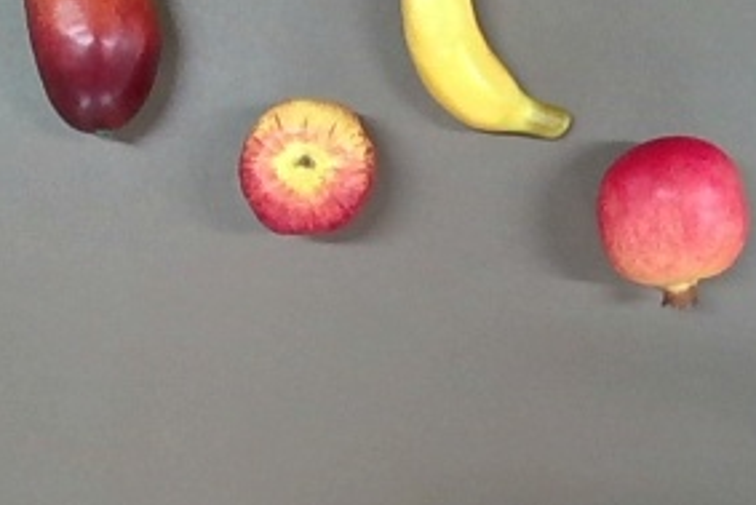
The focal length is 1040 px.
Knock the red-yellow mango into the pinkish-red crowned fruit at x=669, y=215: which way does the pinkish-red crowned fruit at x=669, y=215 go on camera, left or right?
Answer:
Right.
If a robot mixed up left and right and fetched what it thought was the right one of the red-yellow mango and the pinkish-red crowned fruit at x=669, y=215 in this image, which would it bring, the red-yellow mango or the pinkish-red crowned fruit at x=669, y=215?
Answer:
The red-yellow mango.
